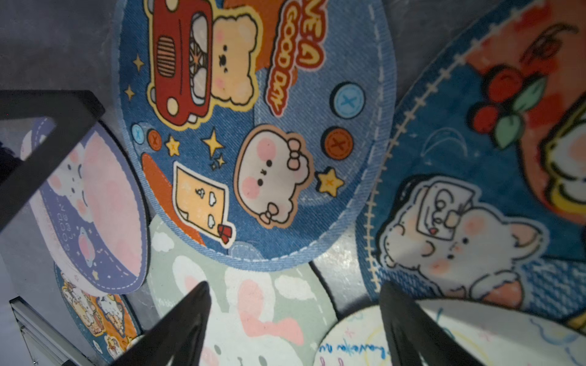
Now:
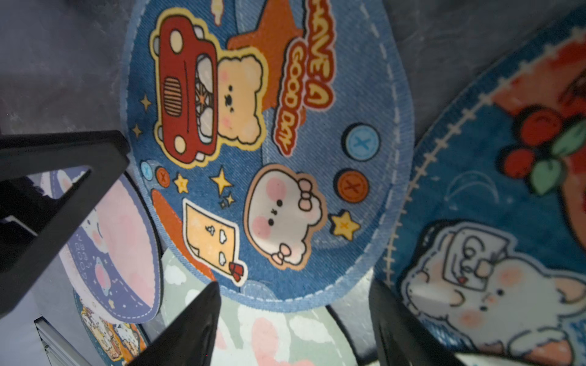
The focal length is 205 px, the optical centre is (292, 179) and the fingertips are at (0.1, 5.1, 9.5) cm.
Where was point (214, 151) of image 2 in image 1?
[207, 113]
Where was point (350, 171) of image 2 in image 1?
[337, 129]
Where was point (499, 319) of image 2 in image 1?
[463, 266]
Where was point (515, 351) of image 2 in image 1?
[476, 294]
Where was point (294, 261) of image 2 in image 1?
[281, 219]
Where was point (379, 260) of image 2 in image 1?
[360, 215]
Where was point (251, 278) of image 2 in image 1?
[239, 239]
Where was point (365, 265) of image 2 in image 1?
[347, 220]
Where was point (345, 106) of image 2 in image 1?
[334, 66]
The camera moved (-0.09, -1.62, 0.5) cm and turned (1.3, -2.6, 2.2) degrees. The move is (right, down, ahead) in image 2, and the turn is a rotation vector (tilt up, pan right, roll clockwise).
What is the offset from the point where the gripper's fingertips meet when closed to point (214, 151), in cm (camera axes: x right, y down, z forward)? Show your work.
Match in image 1: (207, 113)
Lens distortion: small
Without the rotation = (207, 113) rotated by (-1.3, 2.6, -2.2) degrees = (216, 122)
Disparity in y = 122 − 151 = -29 px
Pixels from centre = 122 − 179 = -57 px
Depth = (focal length × move down − pixels from centre × move ahead) ÷ disparity = (205 × (-1.62) − (-57) × 0.5) ÷ (-29) = (-332.1 − (-28.5)) ÷ (-29) = -303.6 ÷ (-29) = 10.5 cm
Right of the camera = (x − centre x) × depth ÷ focal length = (214 − 292) × 10.5 ÷ 205 = -4.0 cm
Down from the camera = (y − centre y) × depth ÷ focal length = (151 − 179) × 10.5 ÷ 205 = -1.4 cm
From the fingertips = (right, down, depth) − fingertips = (-4.0, -1.4, 10.5) − (0.1, 5.1, 9.5) = (-4.1, -6.5, 1.0) cm
Between the fingers? no
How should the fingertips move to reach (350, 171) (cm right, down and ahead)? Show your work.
Match in image 1: (337, 129)
Lens distortion: small
Without the rotation = (337, 129) rotated by (-1.3, 2.6, -2.2) degrees = (345, 132)
Disparity in y = 132 − 171 = -39 px
Pixels from centre = 132 − 179 = -47 px
Depth = (focal length × move down − pixels from centre × move ahead) ÷ disparity = (205 × (-1.62) − (-47) × 0.5) ÷ (-39) = (-332.1 − (-23.5)) ÷ (-39) = -308.6 ÷ (-39) = 7.9 cm
Right of the camera = (x − centre x) × depth ÷ focal length = (350 − 292) × 7.9 ÷ 205 = 2.2 cm
Down from the camera = (y − centre y) × depth ÷ focal length = (171 − 179) × 7.9 ÷ 205 = -0.3 cm
From the fingertips = (right, down, depth) − fingertips = (2.2, -0.3, 7.9) − (0.1, 5.1, 9.5) = (2.1, -5.4, -1.6) cm
Between the fingers? no
